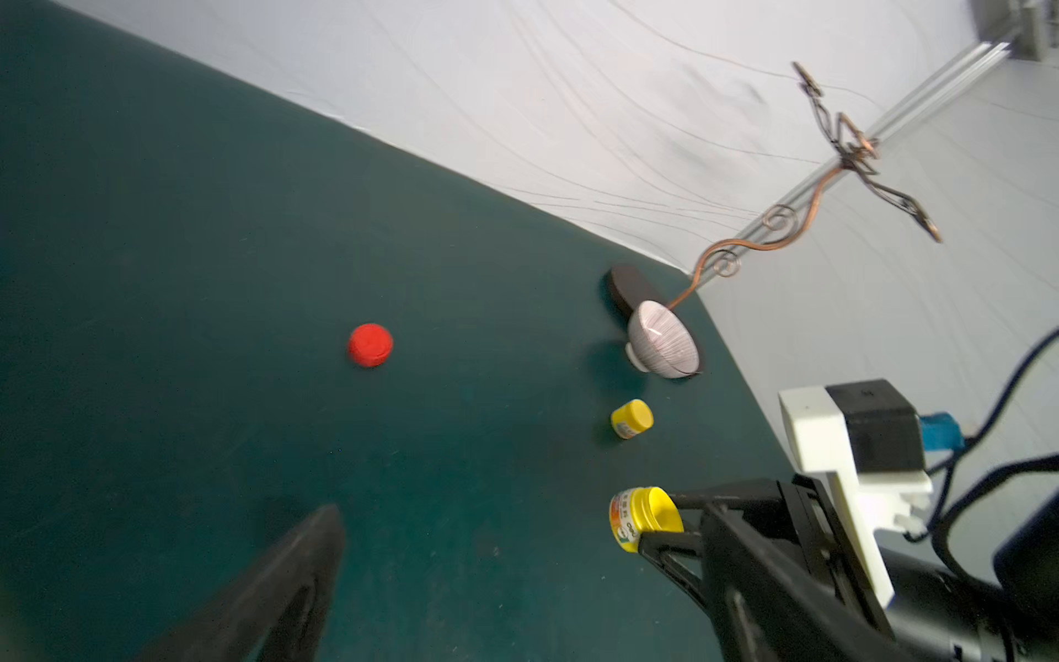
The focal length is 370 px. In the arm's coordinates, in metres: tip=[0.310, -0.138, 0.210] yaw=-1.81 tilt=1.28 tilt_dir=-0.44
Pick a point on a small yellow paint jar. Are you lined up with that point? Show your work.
Small yellow paint jar: at (630, 419)
Spot straight below the gripper: (341, 620)
Error right in the image ≈ 0.248 m
Error up in the image ≈ 0.180 m
Image right, in the arm's axes = (cos(yaw), sin(yaw)) = (cos(-1.81), sin(-1.81)) = (-0.237, -0.972)
Image up, in the arm's axes = (-sin(yaw), cos(yaw)) = (0.972, -0.237)
Move = error right × image right + error up × image up = 0.248 × (-0.237, -0.972) + 0.180 × (0.972, -0.237) = (0.116, -0.284) m
Target = tip + move = (0.310, -0.138) + (0.116, -0.284) = (0.426, -0.422) m
Distance to move = √(0.116² + (-0.284)²) = 0.307 m
Lined up (within 0.02 m)? 0.307 ≥ 0.02, so no
